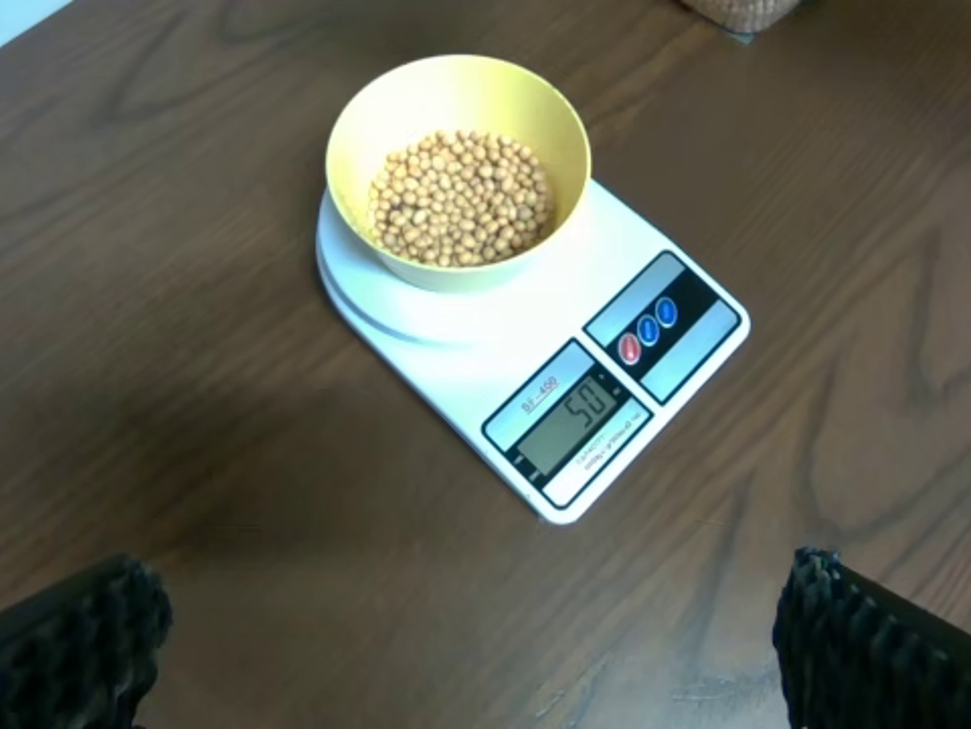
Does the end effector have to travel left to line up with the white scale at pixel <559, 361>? nope
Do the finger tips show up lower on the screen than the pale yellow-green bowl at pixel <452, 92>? yep
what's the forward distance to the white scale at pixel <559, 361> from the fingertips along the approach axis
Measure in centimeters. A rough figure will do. 22 cm
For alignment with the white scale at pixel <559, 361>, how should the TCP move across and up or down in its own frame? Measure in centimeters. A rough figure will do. right: 4 cm, down: 7 cm
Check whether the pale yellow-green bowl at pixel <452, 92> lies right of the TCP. nope
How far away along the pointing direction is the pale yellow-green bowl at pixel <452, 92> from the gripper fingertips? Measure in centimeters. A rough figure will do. 28 cm
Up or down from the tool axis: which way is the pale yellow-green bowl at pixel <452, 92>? up
